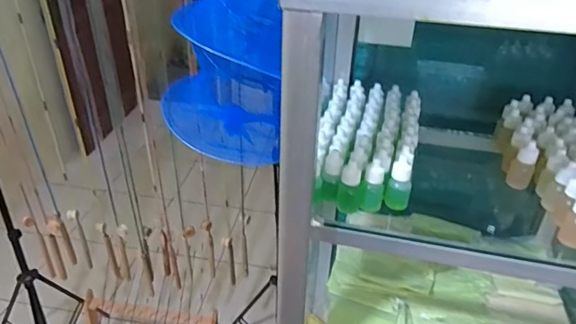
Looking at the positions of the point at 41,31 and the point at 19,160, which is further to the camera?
the point at 19,160

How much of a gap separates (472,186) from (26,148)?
1043 millimetres

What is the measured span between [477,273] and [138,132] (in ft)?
2.849

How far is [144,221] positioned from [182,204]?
0.126m

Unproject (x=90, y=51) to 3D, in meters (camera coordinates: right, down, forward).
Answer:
(-0.450, -0.251, 1.011)

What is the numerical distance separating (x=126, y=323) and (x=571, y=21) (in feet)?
5.204

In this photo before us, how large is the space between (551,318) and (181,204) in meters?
0.983

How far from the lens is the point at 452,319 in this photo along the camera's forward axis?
56.6 cm

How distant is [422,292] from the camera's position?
0.577 metres

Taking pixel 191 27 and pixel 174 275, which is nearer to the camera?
pixel 191 27

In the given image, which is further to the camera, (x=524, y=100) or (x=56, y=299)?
(x=56, y=299)

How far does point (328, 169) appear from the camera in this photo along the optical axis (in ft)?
1.457

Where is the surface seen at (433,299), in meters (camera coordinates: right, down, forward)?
(0.188, 0.178, 0.575)

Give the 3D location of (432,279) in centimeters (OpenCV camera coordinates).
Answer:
(19.4, 15.8, 59.5)

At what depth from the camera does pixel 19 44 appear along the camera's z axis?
99.7 centimetres

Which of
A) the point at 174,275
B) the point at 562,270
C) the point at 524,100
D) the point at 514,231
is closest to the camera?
the point at 562,270

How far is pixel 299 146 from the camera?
0.364m

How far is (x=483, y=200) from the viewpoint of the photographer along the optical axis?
753 mm

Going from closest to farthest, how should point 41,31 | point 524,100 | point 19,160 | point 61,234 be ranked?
point 524,100
point 41,31
point 19,160
point 61,234

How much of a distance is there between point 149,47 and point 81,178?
44.1 centimetres

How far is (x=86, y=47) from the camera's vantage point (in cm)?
100.2

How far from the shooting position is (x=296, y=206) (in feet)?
1.282

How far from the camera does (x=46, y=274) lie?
139.1 centimetres
